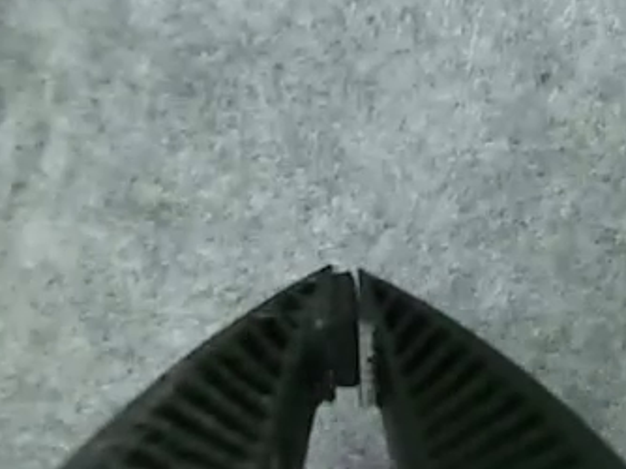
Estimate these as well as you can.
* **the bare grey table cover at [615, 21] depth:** 151 mm
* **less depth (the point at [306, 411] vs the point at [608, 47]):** The point at [306, 411]
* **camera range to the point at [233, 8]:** 148 mm
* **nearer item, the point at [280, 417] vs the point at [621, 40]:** The point at [280, 417]
